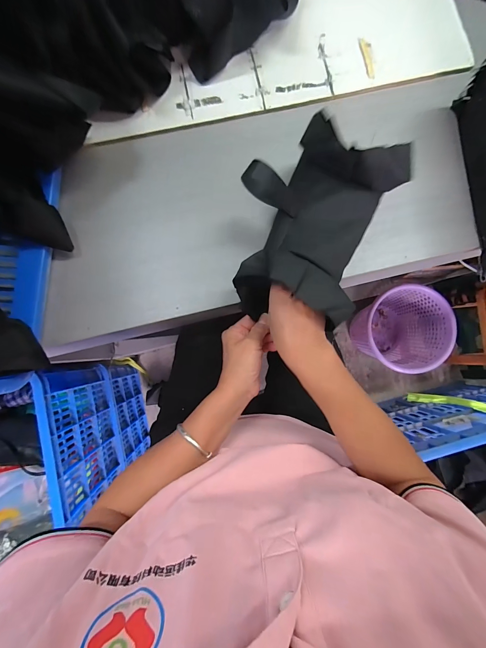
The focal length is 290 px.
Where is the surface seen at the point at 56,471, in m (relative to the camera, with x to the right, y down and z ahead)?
(-0.347, 0.274, 0.539)

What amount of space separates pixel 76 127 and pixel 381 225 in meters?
0.45

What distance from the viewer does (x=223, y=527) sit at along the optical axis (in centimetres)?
24.3

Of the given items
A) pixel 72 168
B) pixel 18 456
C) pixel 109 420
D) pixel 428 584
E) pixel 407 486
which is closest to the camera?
pixel 428 584

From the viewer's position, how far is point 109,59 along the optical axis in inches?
14.40

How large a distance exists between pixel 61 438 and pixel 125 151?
0.55 metres

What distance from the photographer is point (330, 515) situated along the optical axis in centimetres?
24.3

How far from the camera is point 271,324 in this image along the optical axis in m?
0.36

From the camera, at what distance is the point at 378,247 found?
451mm

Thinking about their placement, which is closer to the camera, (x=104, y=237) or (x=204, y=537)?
(x=204, y=537)

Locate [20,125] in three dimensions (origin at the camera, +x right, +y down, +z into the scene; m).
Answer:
(-0.243, -0.217, 0.316)

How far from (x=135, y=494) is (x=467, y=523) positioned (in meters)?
0.34

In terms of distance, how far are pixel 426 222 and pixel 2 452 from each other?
100.8 centimetres

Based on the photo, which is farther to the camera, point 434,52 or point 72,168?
point 434,52

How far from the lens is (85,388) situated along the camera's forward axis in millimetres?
723

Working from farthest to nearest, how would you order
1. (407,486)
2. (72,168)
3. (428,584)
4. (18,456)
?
(18,456)
(72,168)
(407,486)
(428,584)

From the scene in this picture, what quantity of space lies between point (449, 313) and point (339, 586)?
3.054 feet

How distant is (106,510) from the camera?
0.33 m

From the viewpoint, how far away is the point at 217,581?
19.4cm

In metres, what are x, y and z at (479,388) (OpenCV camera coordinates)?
(0.859, 0.234, 1.054)

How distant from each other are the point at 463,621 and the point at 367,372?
3.451ft

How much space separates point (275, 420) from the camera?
1.524ft
